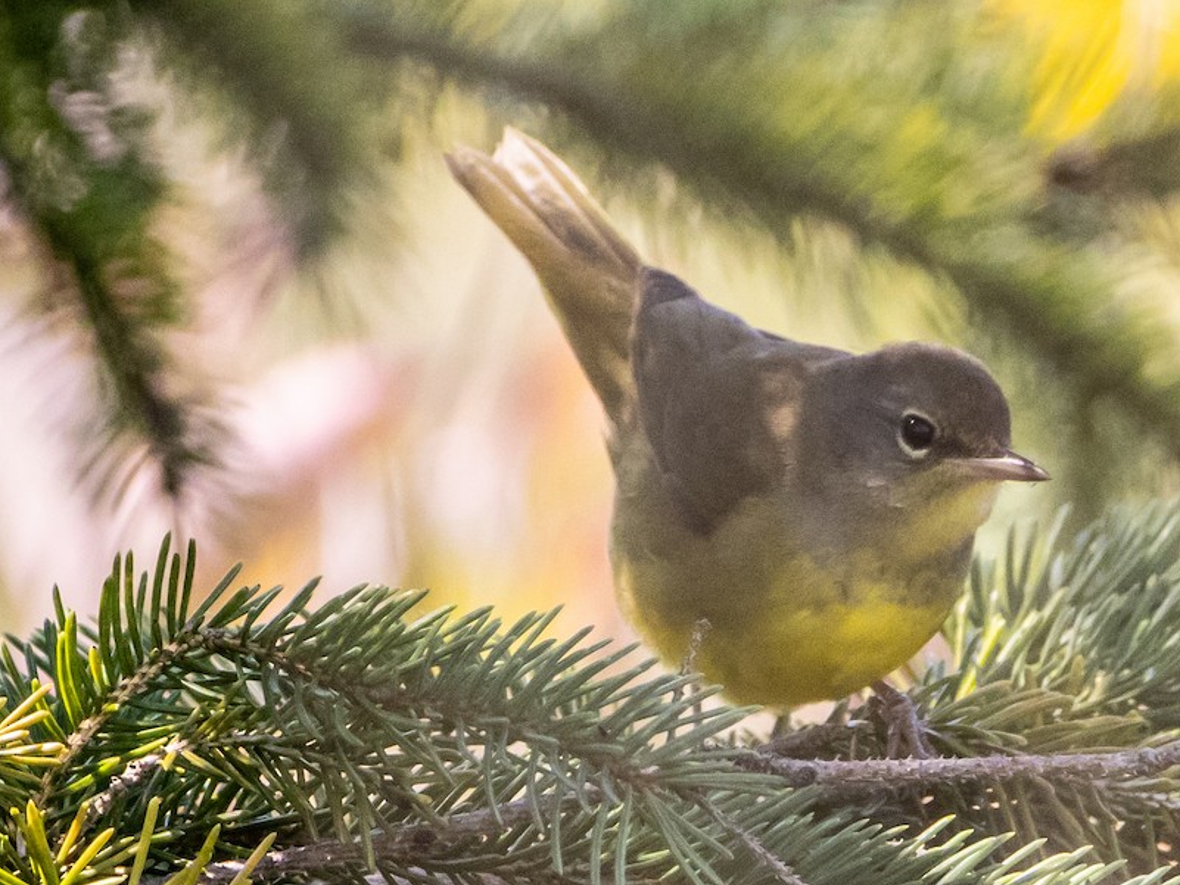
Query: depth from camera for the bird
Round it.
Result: 33cm
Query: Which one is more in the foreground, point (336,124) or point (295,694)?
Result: Point (295,694)
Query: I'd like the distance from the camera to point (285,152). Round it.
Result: 30cm
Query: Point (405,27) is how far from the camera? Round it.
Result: 33cm
